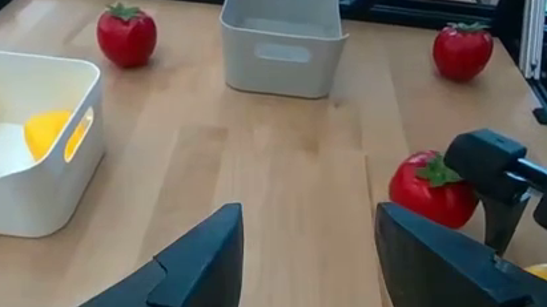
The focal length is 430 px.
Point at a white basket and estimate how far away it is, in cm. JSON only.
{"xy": [284, 39], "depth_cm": 44.5}
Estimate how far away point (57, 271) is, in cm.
31.6
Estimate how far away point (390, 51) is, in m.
0.596
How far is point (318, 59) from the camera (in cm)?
45.9
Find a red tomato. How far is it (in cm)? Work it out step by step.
Pixel: (429, 189)
Endpoints: (398, 168), (475, 207)
Size in pixels = sqrt((475 - 398)^2 + (207 - 168)^2) = 86 px
Actual size ≈ 6.3 cm
Depth = focal length * actual size / size in pixels = 430 * 6.3 / 86 = 31.5 cm
